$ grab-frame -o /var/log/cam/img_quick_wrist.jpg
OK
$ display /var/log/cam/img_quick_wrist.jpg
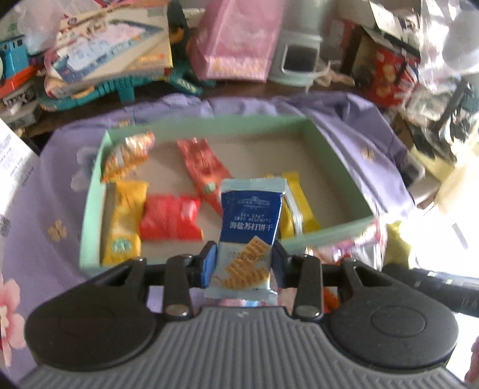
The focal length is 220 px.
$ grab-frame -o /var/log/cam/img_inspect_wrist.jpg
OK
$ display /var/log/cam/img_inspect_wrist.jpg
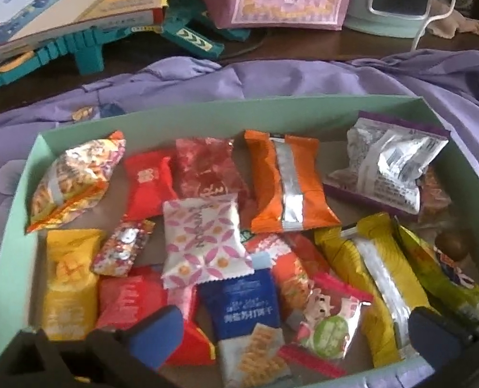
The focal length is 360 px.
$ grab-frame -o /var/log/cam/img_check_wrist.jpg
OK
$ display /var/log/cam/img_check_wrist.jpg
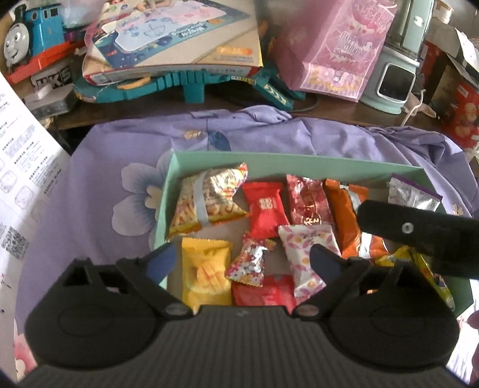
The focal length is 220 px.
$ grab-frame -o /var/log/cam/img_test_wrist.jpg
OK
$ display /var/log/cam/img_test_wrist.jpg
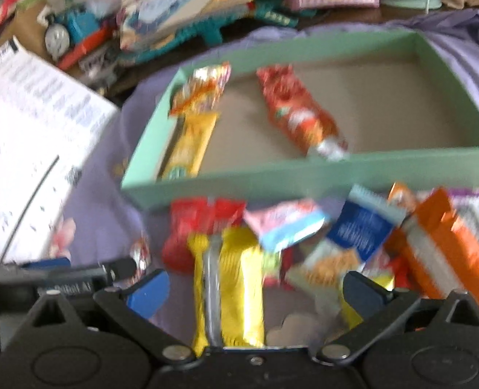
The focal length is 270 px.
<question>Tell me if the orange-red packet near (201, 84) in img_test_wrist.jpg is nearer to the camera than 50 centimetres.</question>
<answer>yep</answer>
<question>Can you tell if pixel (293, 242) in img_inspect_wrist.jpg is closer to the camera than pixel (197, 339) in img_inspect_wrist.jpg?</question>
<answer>nope</answer>
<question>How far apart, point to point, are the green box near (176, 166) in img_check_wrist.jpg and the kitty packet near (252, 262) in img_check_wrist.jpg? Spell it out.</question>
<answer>thirteen centimetres</answer>
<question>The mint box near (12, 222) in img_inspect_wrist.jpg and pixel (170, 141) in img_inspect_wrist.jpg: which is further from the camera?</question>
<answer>pixel (170, 141) in img_inspect_wrist.jpg</answer>
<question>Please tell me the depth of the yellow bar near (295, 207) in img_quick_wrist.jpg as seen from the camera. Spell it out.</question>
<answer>thirty centimetres</answer>
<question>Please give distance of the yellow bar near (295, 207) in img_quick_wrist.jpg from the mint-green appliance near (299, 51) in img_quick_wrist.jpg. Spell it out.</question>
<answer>forty-nine centimetres</answer>
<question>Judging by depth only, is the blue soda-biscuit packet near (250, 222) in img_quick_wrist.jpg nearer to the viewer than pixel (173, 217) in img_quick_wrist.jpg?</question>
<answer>yep</answer>
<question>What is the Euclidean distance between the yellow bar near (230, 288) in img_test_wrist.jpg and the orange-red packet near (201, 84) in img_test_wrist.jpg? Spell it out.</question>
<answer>twenty-seven centimetres</answer>
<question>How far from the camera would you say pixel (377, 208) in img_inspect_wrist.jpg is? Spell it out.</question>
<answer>twenty-seven centimetres</answer>
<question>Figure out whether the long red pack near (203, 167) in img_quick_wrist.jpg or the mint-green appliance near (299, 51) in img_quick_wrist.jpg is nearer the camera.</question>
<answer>the long red pack</answer>
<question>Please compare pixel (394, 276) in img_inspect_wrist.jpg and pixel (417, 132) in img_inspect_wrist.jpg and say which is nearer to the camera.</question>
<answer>pixel (394, 276) in img_inspect_wrist.jpg</answer>
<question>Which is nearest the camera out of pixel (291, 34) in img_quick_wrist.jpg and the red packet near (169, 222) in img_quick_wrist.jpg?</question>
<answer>the red packet near (169, 222) in img_quick_wrist.jpg</answer>
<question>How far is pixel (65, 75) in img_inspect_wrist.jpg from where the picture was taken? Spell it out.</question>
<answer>forty-five centimetres</answer>
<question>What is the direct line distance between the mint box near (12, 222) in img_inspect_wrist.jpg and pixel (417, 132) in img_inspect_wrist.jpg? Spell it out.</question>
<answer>thirty-four centimetres</answer>
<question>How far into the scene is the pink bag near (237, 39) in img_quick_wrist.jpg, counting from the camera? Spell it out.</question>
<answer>forty-three centimetres</answer>
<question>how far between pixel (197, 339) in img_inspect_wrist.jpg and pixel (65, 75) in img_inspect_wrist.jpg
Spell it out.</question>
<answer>forty-three centimetres</answer>
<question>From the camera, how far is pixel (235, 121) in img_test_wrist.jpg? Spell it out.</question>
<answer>thirty-five centimetres</answer>
